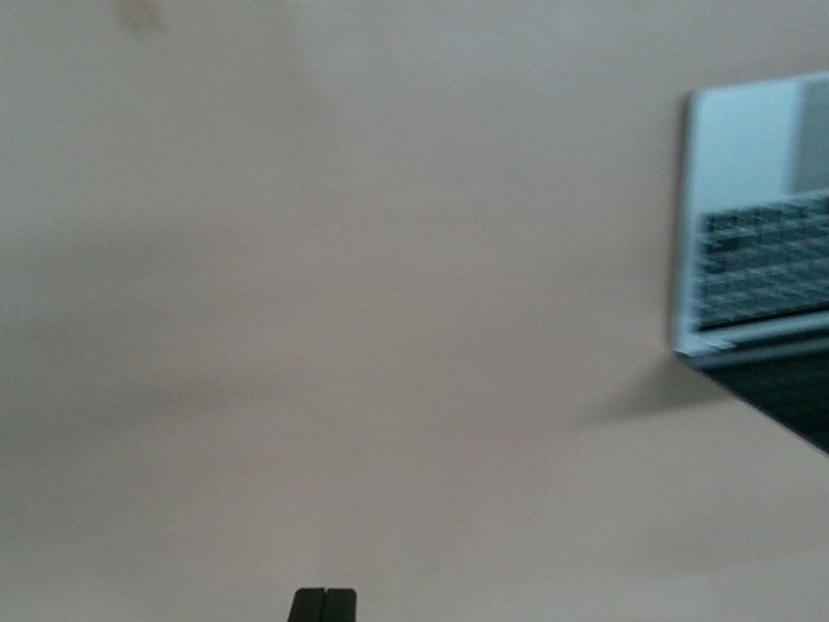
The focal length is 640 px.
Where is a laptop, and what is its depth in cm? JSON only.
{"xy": [780, 298], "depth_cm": 53.7}
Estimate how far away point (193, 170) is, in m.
0.45
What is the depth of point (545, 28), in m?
0.44
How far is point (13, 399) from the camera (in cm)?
50.3
